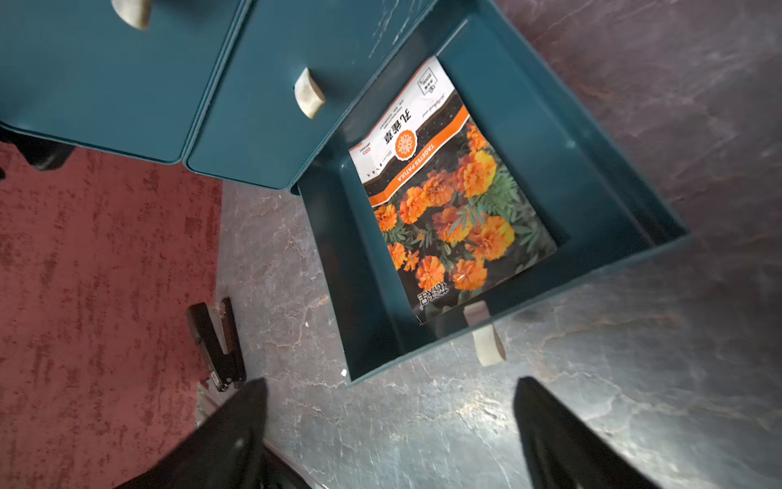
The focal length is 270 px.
Project the fingertip-to-bottom drawer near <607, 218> vector onto the approach axis: how long is it? Use centimeters. -> Looks like 7.8cm.
Tell me which way, left or right, the TCP should go for the bottom drawer. -> Going by the photo, right.
Report the bottom drawer's offset above or below the gripper's aim line in the gripper's own frame. Use centimeters. -> Roughly 3.1cm up.
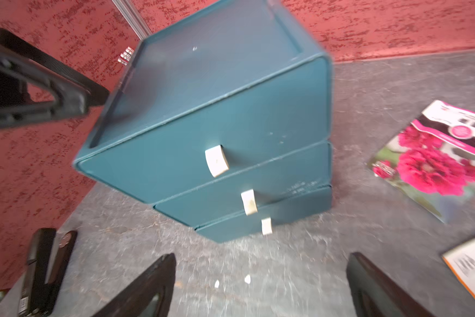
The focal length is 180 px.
Project the fingertip-to-bottom drawer near <295, 208> vector onto the approach axis: how long is it? Use centimeters. -> Looks like 13.1cm.
Tell me which way, left or right, the TCP should go for the pink-flower bag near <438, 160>. -> Going by the photo, right.
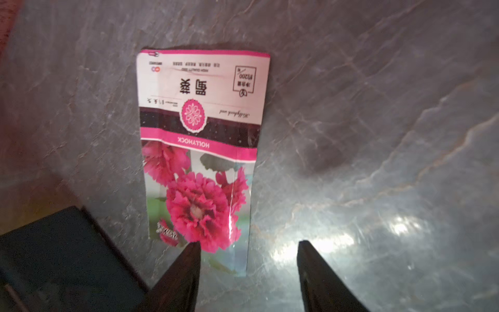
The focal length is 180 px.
Project the fingertip-to-pink-flower bag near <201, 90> vector onto the approach axis: how long is it? Use centimeters. -> Looks like 7.6cm.
Tell me which way, left or right, the TCP should go for the pink-flower bag. -> Going by the photo, left.
